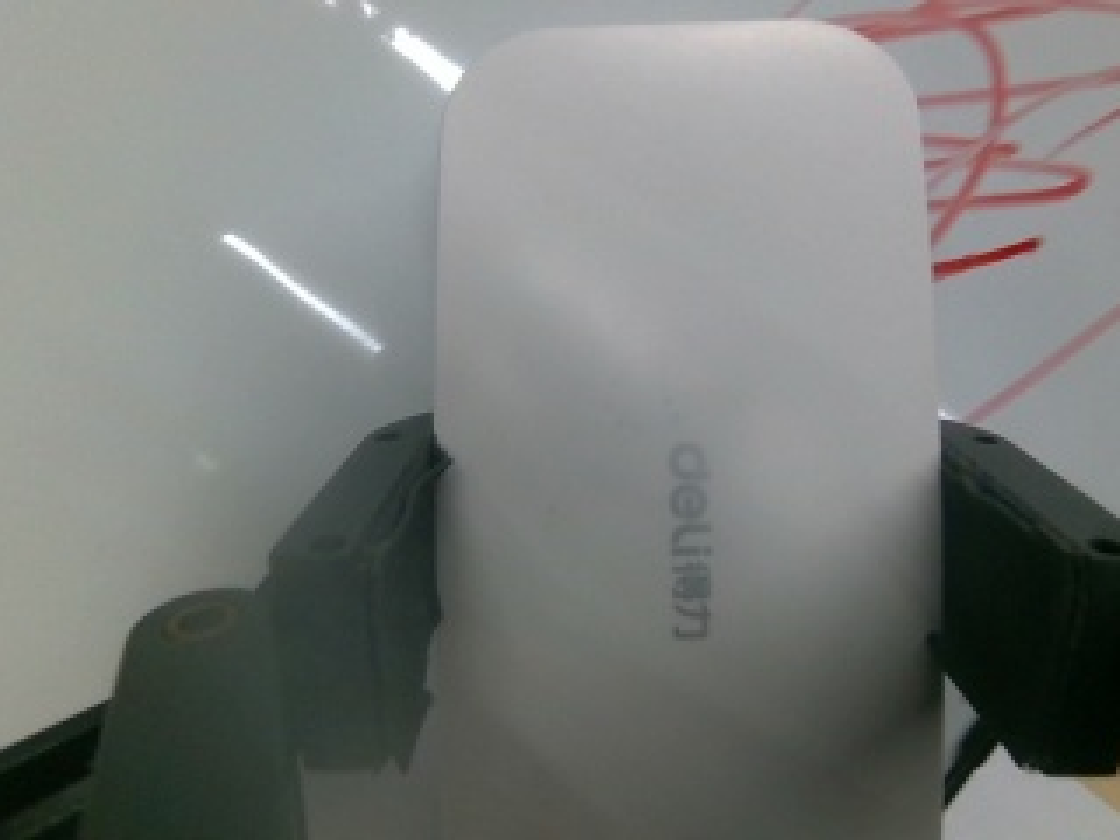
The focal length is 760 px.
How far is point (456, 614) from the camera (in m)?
0.09
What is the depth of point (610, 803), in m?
0.09
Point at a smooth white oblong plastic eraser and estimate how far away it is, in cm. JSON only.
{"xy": [687, 404], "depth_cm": 8.7}
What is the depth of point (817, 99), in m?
0.09
